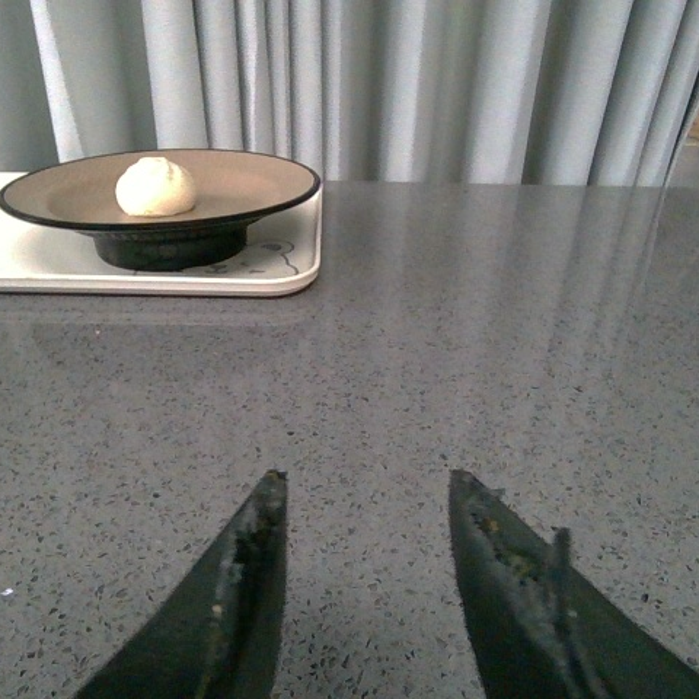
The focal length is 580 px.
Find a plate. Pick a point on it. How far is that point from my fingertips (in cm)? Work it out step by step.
Where the fingertips would meet: at (354, 486), depth ≈ 10.0 cm
Plate: at (242, 185), depth ≈ 48.2 cm
Ahead = object depth - fingertip depth = 48.2 - 10.0 = 38.2 cm
Right of the fingertips ≈ -6.3 cm
Down from the fingertips ≈ -16.5 cm
Total distance = √(ahead² + right² + down²) = √(38.2² + (-6.3)² + (-16.5)²) = 42.1 cm
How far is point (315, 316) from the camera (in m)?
0.350
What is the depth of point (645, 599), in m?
0.179
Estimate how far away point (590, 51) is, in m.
0.580
